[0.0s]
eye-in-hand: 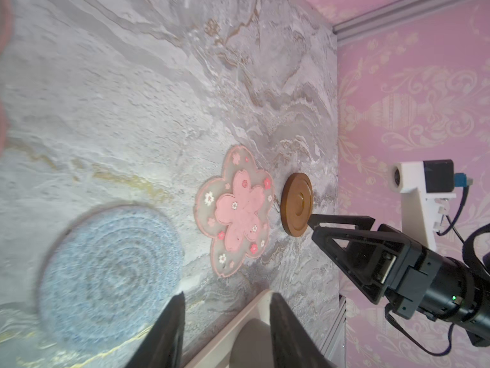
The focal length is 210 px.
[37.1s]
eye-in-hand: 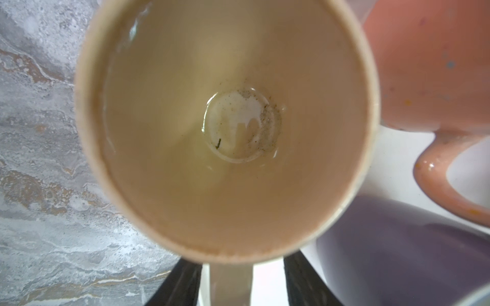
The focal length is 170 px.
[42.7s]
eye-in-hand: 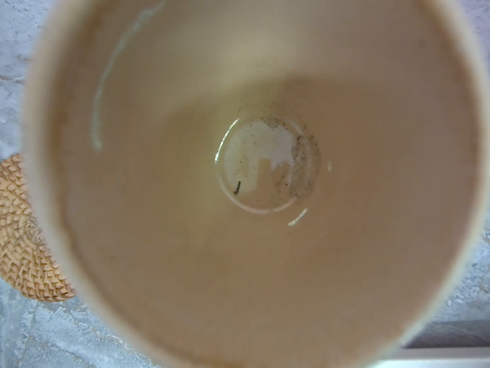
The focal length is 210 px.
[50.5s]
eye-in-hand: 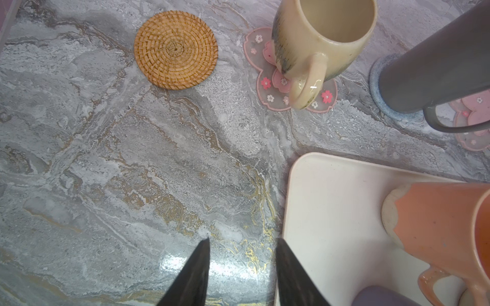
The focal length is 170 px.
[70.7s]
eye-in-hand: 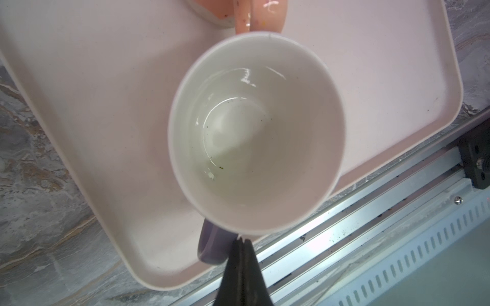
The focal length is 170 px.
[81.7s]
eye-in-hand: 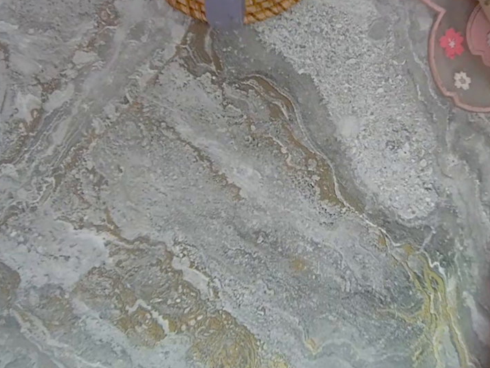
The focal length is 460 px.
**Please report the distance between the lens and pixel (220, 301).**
approx. 0.250 metres

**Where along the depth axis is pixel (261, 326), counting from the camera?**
approx. 0.249 metres

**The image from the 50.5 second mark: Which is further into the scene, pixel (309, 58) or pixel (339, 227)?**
pixel (339, 227)

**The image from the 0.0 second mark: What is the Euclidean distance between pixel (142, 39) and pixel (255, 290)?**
approx. 0.321 metres

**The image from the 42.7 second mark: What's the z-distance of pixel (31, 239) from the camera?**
approx. 0.172 metres

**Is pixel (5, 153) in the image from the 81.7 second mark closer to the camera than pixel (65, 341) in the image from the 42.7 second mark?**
no

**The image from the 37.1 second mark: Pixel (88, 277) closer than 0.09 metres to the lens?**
no

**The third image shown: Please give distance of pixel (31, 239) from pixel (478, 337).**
approx. 0.332 metres

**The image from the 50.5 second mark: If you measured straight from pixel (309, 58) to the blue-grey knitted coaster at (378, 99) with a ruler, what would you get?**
approx. 0.160 metres

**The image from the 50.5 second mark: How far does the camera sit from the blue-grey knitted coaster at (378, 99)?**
approx. 0.257 metres

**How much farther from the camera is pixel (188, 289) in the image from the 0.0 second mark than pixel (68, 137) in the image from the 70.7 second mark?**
0.092 metres

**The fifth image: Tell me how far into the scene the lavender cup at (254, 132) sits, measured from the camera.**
approx. 0.152 metres

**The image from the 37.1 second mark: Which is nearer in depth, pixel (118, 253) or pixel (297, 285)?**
pixel (297, 285)

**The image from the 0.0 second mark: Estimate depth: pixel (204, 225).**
approx. 0.239 metres

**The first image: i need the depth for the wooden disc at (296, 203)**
approx. 0.405 metres

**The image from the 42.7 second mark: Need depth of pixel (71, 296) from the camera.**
approx. 0.172 metres

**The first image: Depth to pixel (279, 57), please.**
approx. 0.344 metres

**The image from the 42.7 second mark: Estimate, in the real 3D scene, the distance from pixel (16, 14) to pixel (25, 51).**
approx. 0.023 metres

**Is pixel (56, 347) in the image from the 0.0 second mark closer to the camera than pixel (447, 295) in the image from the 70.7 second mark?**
yes

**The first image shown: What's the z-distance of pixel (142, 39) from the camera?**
approx. 0.174 metres

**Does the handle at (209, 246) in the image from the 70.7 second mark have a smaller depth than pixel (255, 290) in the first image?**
yes

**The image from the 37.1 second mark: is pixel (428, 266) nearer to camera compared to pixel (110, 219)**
yes

